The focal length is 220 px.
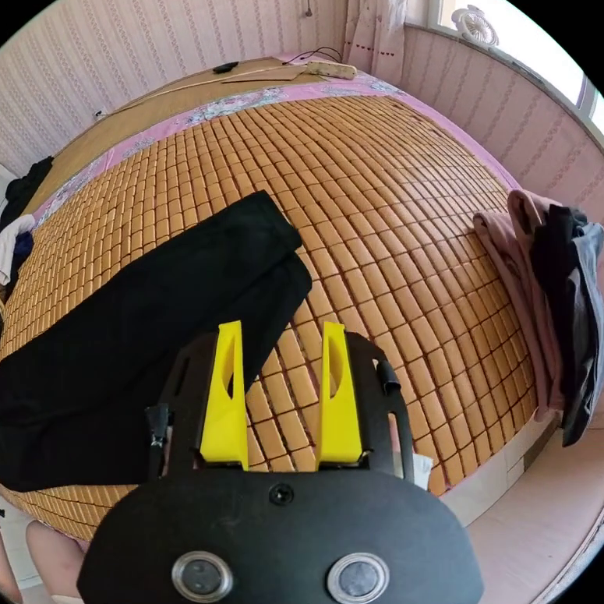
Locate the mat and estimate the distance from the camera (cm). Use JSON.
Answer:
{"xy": [390, 198], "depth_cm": 28.1}

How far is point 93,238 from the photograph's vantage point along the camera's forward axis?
274 millimetres

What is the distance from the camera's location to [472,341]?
0.677 ft

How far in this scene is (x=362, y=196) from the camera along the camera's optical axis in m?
0.281

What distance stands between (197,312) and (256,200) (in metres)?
0.167

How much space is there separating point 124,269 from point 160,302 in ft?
0.309

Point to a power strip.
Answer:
[327, 67]

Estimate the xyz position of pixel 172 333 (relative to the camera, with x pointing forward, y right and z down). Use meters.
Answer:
(0.202, -0.136, 0.031)

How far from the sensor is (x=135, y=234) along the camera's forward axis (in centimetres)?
26.6

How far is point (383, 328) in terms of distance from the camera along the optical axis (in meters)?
0.212

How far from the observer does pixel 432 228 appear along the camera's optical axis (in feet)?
0.858

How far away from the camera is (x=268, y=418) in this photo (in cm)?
17.9

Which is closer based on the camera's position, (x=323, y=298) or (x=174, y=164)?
(x=323, y=298)

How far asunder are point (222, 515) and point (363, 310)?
207mm

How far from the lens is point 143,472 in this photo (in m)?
0.144

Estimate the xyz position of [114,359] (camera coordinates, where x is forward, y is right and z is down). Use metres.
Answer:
(0.188, -0.216, 0.063)

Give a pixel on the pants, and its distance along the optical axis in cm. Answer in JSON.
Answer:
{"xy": [141, 332], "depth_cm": 19.9}

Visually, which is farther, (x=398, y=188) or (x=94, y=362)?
(x=398, y=188)

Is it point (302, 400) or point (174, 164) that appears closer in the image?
point (302, 400)

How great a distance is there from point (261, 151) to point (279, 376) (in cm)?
36.2
